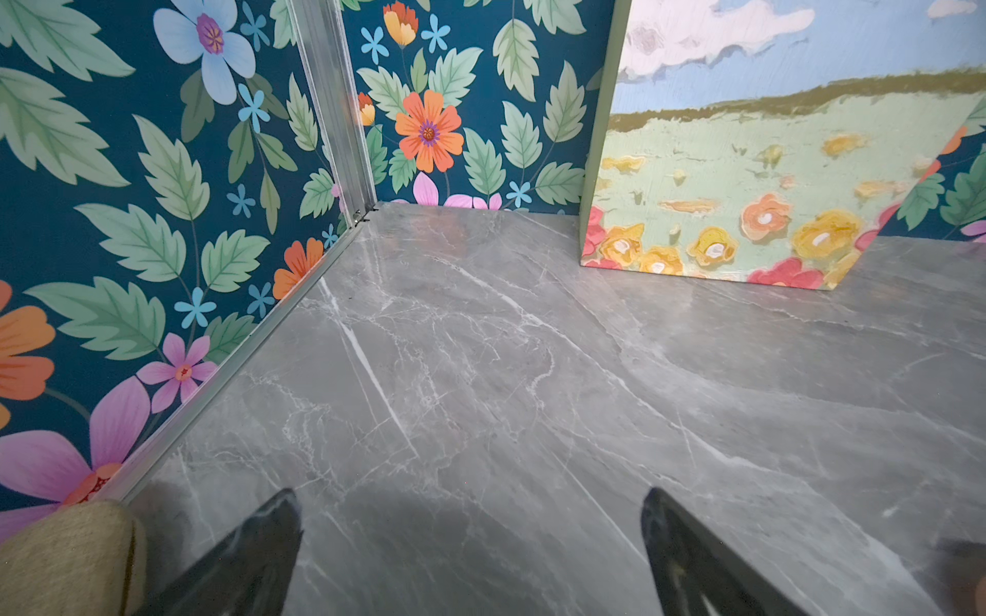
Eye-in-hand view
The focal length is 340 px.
Aligning with the paper bag @ (747, 159). Lateral correction? Vertical correction? Use a full sentence.
In the plane normal to the approach direction, the tool must move to align with the paper bag @ (747, 159) by 205mm to the right and 68mm up.
tcp to the paper bag @ (747, 159) along the approach axis, how far
Use a full sentence.
Counting only the direction the gripper points, the paper bag @ (747, 159) is ahead of the jaw tips by 207mm.
